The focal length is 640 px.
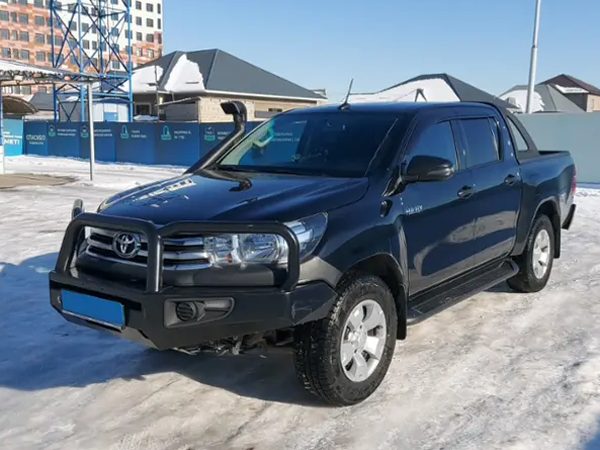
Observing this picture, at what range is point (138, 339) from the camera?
3397 millimetres

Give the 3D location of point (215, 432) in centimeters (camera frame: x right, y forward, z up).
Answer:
(-46, 350, -113)

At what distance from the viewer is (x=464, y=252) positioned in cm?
480

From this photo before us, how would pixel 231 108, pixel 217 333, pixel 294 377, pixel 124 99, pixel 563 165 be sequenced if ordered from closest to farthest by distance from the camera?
pixel 217 333 < pixel 294 377 < pixel 231 108 < pixel 563 165 < pixel 124 99

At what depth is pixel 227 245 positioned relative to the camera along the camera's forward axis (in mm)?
3355

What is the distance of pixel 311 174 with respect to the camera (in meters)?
4.22

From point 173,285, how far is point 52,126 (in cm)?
2993

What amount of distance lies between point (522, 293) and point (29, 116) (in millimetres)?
49298

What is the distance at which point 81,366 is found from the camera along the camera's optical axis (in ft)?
14.4

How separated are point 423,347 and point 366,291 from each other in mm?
1314

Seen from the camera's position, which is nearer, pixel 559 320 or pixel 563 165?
pixel 559 320

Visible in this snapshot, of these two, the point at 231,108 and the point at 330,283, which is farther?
the point at 231,108

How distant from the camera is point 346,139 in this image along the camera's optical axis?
454 cm

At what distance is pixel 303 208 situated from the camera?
348 centimetres

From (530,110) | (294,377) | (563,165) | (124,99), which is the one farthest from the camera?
(124,99)

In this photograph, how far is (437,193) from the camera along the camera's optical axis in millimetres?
4423

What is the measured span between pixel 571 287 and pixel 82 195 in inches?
446

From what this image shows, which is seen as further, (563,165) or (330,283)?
(563,165)

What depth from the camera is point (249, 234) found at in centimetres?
334

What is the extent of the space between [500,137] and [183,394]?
136 inches

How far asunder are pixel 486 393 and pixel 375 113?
2088 millimetres

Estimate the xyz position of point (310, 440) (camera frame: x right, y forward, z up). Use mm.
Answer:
(54, 3399, -1139)

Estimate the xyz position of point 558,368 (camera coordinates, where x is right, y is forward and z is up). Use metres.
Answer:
(1.74, 4.34, -0.97)
